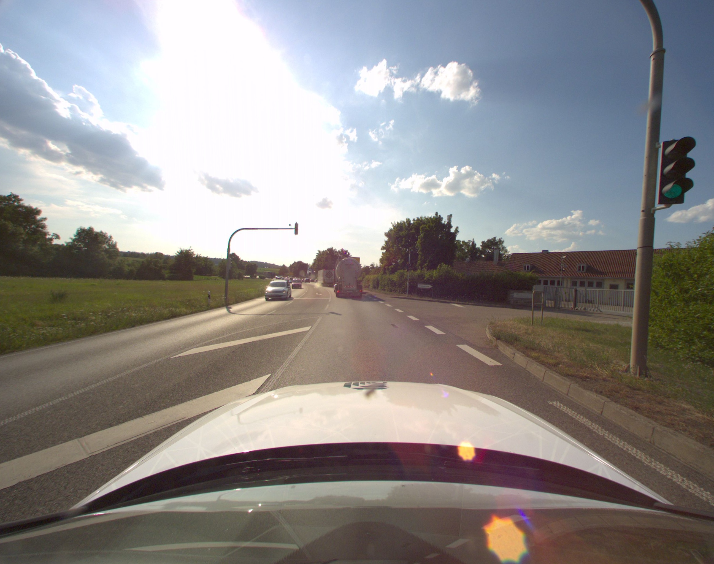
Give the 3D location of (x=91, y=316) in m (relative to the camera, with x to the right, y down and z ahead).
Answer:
(-9.89, 1.29, 9.75)

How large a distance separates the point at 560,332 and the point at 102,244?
70.0 m

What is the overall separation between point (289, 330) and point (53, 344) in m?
6.06

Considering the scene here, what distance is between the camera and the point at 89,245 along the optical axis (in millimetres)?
48449

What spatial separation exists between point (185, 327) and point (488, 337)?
9.77m

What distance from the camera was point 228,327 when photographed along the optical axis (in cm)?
925

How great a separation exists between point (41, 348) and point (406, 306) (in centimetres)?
1481

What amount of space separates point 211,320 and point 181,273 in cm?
7494

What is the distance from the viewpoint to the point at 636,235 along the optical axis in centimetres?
397

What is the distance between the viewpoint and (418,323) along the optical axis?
9912 millimetres

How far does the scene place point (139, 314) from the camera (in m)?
10.6

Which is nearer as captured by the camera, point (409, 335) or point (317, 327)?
point (409, 335)

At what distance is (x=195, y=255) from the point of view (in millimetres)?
78732

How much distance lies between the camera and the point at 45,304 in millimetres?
10423

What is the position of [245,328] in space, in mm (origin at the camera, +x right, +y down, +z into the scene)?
(-3947, 1586, 9017)

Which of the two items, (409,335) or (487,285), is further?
(487,285)

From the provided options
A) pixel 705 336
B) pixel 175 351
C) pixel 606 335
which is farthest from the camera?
pixel 606 335

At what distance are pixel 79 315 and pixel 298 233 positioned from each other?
43.8 feet

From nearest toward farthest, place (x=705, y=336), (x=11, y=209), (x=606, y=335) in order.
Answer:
(x=705, y=336) → (x=606, y=335) → (x=11, y=209)

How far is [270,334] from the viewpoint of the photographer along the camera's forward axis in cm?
794

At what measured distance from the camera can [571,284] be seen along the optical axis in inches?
1742

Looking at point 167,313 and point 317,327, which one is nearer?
point 317,327

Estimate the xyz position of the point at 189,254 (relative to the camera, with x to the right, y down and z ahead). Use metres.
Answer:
(-49.06, -7.20, 75.75)
